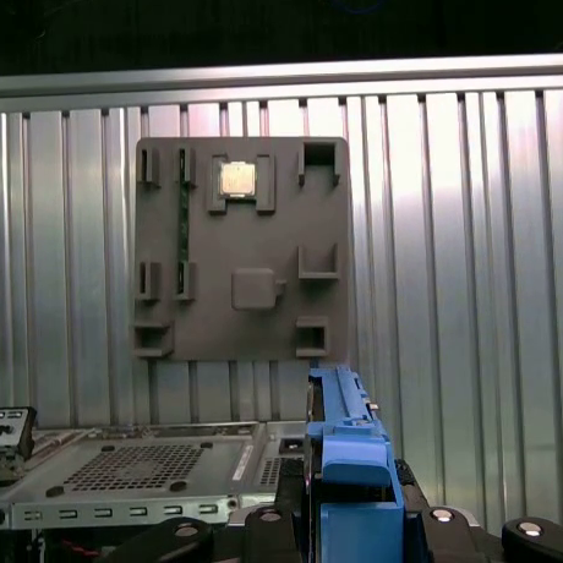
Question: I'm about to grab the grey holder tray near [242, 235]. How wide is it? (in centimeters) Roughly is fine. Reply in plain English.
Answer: Width-wise, the grey holder tray near [242, 235] comes in at 20 cm.

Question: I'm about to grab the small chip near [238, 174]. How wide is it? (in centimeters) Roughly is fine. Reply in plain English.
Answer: Width-wise, the small chip near [238, 174] comes in at 3 cm.

